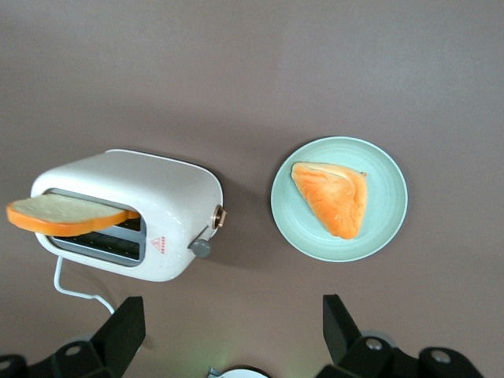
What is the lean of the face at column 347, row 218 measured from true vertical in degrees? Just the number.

55

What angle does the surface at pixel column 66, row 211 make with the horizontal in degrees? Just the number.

85

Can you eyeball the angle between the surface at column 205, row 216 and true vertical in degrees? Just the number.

1

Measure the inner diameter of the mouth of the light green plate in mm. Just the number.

183

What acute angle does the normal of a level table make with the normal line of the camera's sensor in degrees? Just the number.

20

